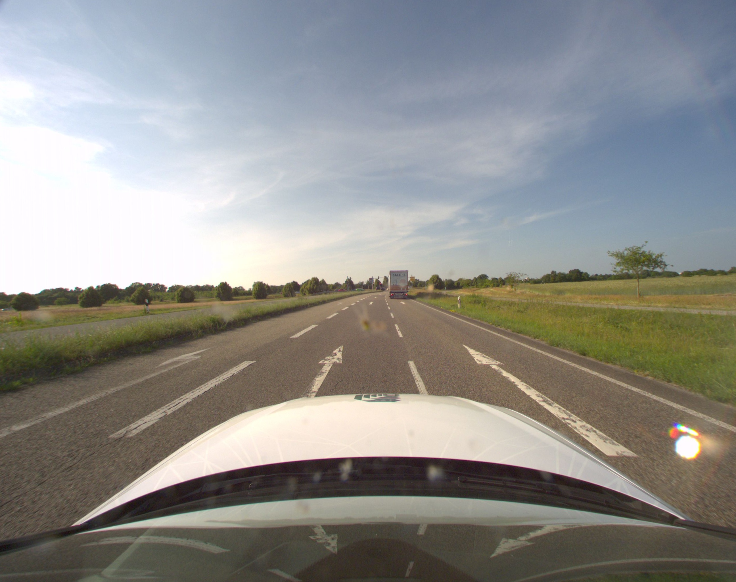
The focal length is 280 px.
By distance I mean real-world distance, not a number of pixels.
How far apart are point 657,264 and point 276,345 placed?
97.4ft

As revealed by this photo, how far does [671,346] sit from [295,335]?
1014 cm

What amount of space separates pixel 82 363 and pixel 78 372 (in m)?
0.57

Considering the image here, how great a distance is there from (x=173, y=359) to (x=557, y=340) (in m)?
9.35

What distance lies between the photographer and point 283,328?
35.5 feet

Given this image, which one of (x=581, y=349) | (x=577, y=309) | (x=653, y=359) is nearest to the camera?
(x=653, y=359)

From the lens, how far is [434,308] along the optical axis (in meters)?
20.3

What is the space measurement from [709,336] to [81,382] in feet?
49.4

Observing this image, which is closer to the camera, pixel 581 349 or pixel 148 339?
pixel 581 349

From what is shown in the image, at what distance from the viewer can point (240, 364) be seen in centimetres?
566

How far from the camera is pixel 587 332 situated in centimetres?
873

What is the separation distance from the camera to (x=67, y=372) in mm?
5289

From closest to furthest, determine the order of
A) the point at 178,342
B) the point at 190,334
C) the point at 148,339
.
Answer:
the point at 148,339, the point at 178,342, the point at 190,334

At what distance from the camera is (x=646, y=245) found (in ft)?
75.2

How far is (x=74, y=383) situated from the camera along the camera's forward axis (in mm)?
4730

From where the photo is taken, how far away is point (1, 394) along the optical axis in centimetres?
425

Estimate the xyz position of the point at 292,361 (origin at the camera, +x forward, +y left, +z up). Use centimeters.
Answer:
(589, 174, -151)

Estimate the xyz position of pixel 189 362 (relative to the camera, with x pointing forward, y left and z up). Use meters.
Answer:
(5.86, 3.91, -1.54)

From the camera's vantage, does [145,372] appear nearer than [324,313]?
Yes

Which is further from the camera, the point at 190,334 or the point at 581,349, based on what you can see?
the point at 190,334

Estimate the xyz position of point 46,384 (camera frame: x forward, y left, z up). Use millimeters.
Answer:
(4681, 5549, -1587)

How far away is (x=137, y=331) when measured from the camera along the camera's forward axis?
25.4 feet

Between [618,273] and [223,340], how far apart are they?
29.6m
